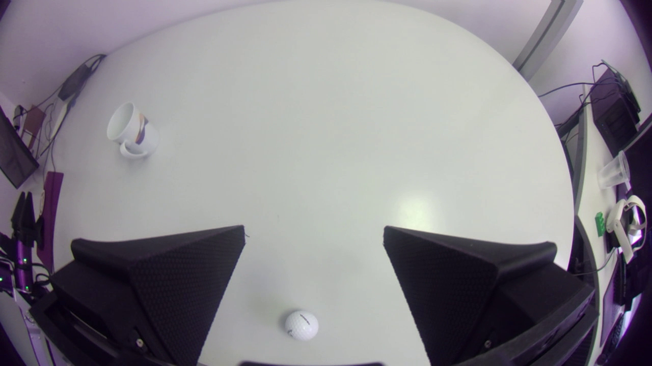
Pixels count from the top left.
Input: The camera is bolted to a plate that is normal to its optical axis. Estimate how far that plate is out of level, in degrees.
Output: 18
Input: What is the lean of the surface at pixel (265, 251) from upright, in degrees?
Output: 90
